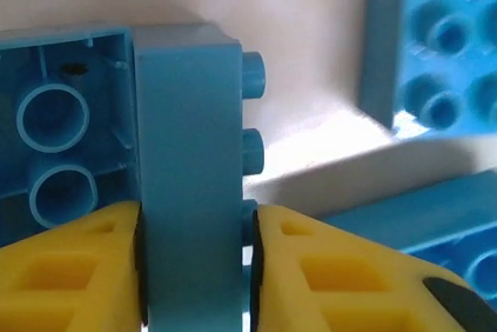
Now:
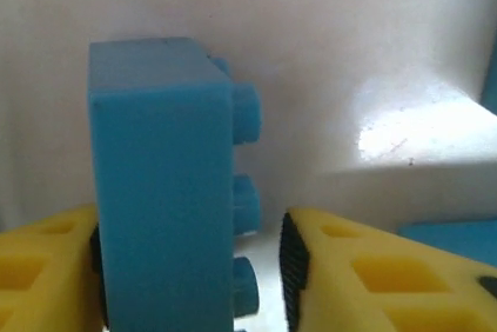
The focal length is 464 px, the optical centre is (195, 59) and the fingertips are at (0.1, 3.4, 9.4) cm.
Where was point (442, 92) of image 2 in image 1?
[327, 103]
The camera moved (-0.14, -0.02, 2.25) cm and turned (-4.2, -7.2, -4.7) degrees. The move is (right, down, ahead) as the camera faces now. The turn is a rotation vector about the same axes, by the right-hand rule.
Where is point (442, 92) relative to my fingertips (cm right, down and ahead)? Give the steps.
Match in image 1: (327, 103)
Lens distortion: small
Corrected for the turn = (327, 103) rotated by (4.2, 7.2, 4.7) degrees = (389, 84)
Parallax in x = 389 - 442 = -53 px
Pixels from centre = 389 - 195 = 194 px
Depth = (focal length * move right - pixels from centre * move ahead) / parallax = (464 * (-0.14) - 194 * 2.25) / (-53) = (-64.96 - 436.5) / (-53) = -501.46 / (-53) = 9.5 cm
Right of the camera = (x - centre x) * depth / focal length = (442 - 195) * 9.5 / 464 = 5.1 cm
Down from the camera = (y - centre y) * depth / focal length = (92 - 59) * 9.5 / 464 = 0.7 cm
From the fingertips = (right, down, depth) - fingertips = (5.1, 0.7, 9.5) - (0.1, 3.4, 9.4) = (5.0, -2.7, 0.1) cm
Between the fingers? no
